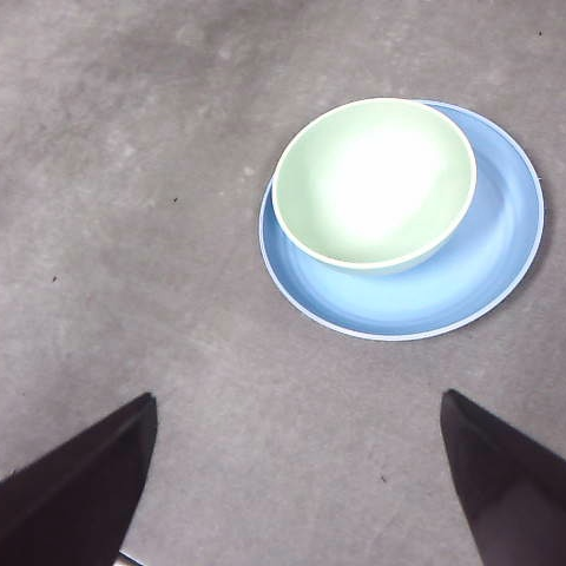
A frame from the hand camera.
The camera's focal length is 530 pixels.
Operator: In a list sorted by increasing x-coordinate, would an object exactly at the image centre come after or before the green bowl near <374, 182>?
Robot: before
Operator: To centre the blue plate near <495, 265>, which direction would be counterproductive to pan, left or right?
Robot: left
